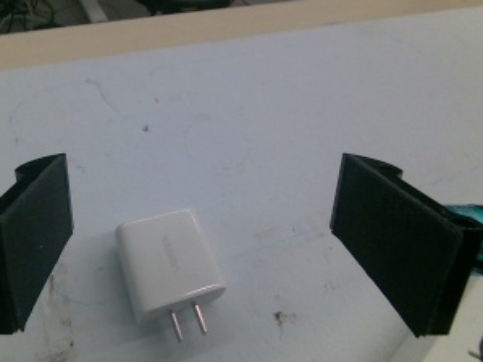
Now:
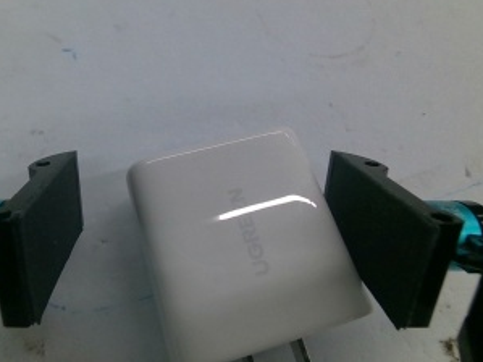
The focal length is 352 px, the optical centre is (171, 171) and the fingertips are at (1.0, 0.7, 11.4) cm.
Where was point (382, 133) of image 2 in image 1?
[249, 209]
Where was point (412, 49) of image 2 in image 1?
[268, 164]
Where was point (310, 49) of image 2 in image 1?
[213, 164]
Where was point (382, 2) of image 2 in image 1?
[253, 138]
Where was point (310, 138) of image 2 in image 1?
[211, 212]
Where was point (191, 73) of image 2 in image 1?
[148, 179]
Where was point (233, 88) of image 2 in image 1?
[170, 186]
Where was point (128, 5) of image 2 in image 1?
[113, 141]
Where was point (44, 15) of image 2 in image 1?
[65, 147]
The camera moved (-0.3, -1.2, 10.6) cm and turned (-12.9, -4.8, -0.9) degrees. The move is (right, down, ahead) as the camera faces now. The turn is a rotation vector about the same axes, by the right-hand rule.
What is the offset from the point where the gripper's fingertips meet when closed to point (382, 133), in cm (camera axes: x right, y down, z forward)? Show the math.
Same point in image 1: (249, 209)
Lens distortion: small
Corrected for the turn = (249, 209) rotated by (12.9, 4.8, 0.9) degrees = (281, 131)
Shift in x = 281 - 382 = -101 px
Pixels from centre = 281 - 171 = 110 px
Depth = (focal length * move right - pixels from centre * move ahead) / shift = (352 * (-0.3) - 110 * 10.6) / (-101) = (-105.6 - 1166) / (-101) = -1271.6 / (-101) = 12.6 cm
Right of the camera = (x - centre x) * depth / focal length = (382 - 171) * 12.6 / 352 = 7.6 cm
Down from the camera = (y - centre y) * depth / focal length = (133 - 171) * 12.6 / 352 = -1.4 cm
From the fingertips = (right, down, depth) - fingertips = (7.6, -1.4, 12.6) - (1.0, 0.7, 11.4) = (6.6, -2.1, 1.2) cm
Is that point where the fingertips would close? no
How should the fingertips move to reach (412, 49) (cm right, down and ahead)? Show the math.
Same point in image 1: (268, 164)
Lens distortion: small
Corrected for the turn = (268, 164) rotated by (12.9, 4.8, 0.9) degrees = (305, 83)
Shift in x = 305 - 412 = -107 px
Pixels from centre = 305 - 171 = 134 px
Depth = (focal length * move right - pixels from centre * move ahead) / shift = (352 * (-0.3) - 134 * 10.6) / (-107) = (-105.6 - 1420.4) / (-107) = -1526 / (-107) = 14.3 cm
Right of the camera = (x - centre x) * depth / focal length = (412 - 171) * 14.3 / 352 = 9.8 cm
Down from the camera = (y - centre y) * depth / focal length = (49 - 171) * 14.3 / 352 = -5.0 cm
From the fingertips = (right, down, depth) - fingertips = (9.8, -5.0, 14.3) - (1.0, 0.7, 11.4) = (8.8, -5.7, 2.9) cm
Is that point where the fingertips would close? no
